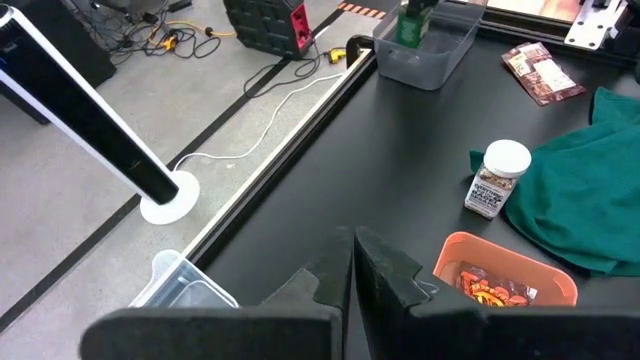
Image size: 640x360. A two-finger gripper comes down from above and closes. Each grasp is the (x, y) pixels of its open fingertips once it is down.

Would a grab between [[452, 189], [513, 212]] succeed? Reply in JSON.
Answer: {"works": false, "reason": "misses"}

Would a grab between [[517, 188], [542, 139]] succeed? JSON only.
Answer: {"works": false, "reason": "slips"}

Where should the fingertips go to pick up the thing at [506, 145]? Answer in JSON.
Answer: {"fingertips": [[473, 159], [530, 184]]}

